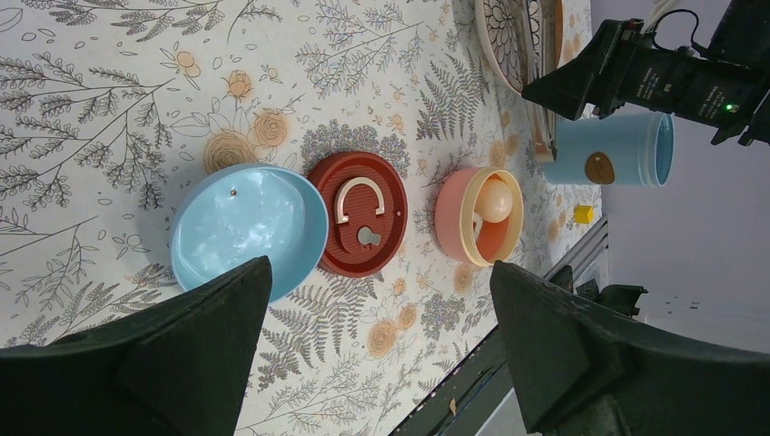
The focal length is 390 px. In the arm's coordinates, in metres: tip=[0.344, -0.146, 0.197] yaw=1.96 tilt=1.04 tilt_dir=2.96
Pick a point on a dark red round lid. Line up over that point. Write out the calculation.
Dark red round lid: at (354, 177)
Where the gripper would land: (217, 237)
Gap right in the image ≈ 0.119 m
Gap up in the image ≈ 0.047 m
Image right, in the arm's axes = (cos(yaw), sin(yaw)) = (cos(1.96), sin(1.96)) = (-0.379, 0.925)
Image up, in the arm's axes = (-sin(yaw), cos(yaw)) = (-0.925, -0.379)
Move = gap right × image right + gap up × image up = 0.119 × (-0.379, 0.925) + 0.047 × (-0.925, -0.379) = (-0.089, 0.092) m
Target = tip + move = (0.344, -0.146) + (-0.089, 0.092) = (0.255, -0.054) m
Distance to move = √((-0.089)² + 0.092²) = 0.128 m
Lined up before the move (within 0.02 m)? 0.128 ≥ 0.02, so no
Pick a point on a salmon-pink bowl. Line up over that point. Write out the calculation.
Salmon-pink bowl: at (474, 247)
Where the gripper would land: (217, 237)
Gap right in the image ≈ 0.255 m
Gap up in the image ≈ -0.024 m
Image right, in the arm's axes = (cos(yaw), sin(yaw)) = (cos(1.96), sin(1.96)) = (-0.379, 0.925)
Image up, in the arm's axes = (-sin(yaw), cos(yaw)) = (-0.925, -0.379)
Move = gap right × image right + gap up × image up = 0.255 × (-0.379, 0.925) + (-0.024) × (-0.925, -0.379) = (-0.074, 0.245) m
Target = tip + move = (0.344, -0.146) + (-0.074, 0.245) = (0.270, 0.099) m
Distance to move = √((-0.074)² + 0.245²) = 0.256 m
Lined up before the move (within 0.02 m)? 0.256 ≥ 0.02, so no
